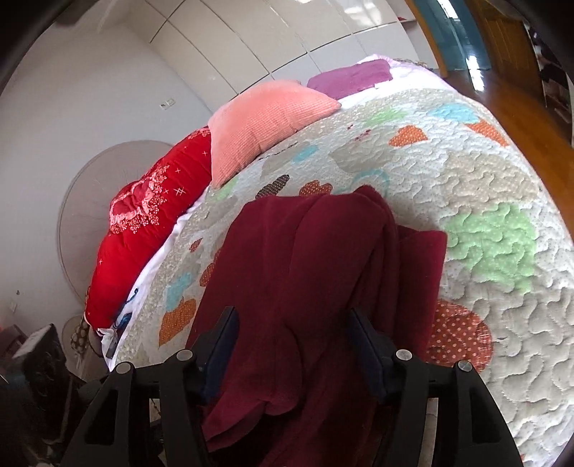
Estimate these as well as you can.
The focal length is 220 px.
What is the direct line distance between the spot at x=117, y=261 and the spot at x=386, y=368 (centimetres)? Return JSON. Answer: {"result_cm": 72.7}
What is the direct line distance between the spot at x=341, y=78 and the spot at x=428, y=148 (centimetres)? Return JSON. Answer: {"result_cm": 62.7}
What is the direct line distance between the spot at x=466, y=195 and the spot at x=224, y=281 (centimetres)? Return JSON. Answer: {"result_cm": 25.3}
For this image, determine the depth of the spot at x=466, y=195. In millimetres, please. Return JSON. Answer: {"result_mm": 157}
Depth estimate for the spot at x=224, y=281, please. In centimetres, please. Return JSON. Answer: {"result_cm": 20.5}
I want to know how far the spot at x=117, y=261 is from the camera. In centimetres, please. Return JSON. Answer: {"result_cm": 53.3}
